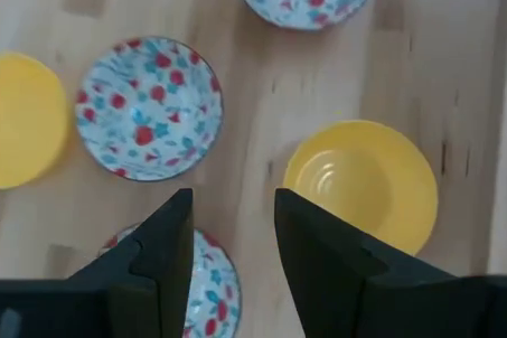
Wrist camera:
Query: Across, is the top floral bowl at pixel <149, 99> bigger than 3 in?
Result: Yes
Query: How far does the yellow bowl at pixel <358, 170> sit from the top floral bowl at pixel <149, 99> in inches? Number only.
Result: 8.0
